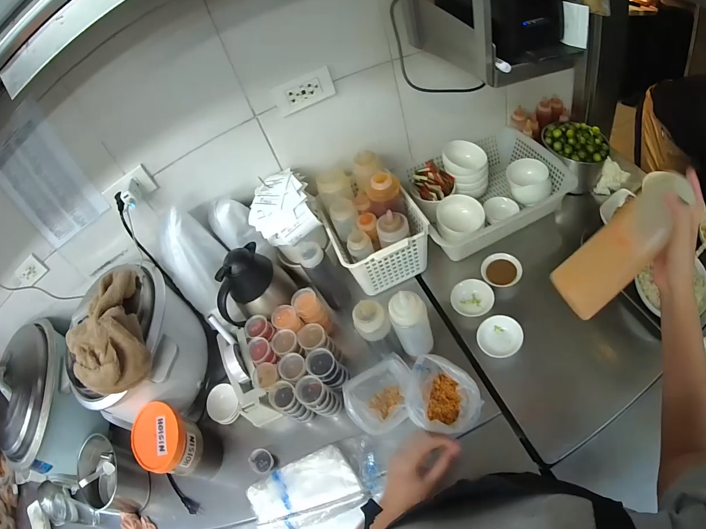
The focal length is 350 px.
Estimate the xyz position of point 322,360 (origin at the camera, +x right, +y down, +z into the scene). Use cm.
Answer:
(-5.6, 16.5, 59.4)

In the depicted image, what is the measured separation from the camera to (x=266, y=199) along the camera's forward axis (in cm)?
70.7

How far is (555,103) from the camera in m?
0.822

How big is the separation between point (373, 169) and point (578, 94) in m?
0.607

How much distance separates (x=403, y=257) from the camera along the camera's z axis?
0.701 meters

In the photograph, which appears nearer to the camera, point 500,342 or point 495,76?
point 495,76

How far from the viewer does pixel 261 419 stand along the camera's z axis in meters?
0.657

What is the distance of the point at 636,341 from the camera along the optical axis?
575 mm

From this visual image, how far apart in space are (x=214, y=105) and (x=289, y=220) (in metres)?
0.278

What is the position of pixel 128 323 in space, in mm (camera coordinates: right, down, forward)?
(-431, 111, 566)

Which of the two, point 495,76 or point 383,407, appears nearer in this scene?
point 495,76

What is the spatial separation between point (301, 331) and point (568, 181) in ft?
2.309

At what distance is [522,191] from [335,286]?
1.620ft

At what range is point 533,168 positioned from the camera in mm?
758

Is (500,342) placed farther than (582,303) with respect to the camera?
Yes

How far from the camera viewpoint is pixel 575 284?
33.6 centimetres

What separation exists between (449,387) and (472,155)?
21.15 inches

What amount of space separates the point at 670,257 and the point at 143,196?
35.34 inches

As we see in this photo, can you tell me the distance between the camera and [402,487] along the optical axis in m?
0.385

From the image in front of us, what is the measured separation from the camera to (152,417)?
1.870ft

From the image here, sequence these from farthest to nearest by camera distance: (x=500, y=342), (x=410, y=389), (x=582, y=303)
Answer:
(x=500, y=342) → (x=410, y=389) → (x=582, y=303)

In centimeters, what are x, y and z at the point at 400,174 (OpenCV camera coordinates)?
(11.5, -22.5, 85.2)

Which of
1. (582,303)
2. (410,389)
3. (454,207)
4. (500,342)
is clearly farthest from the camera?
(454,207)
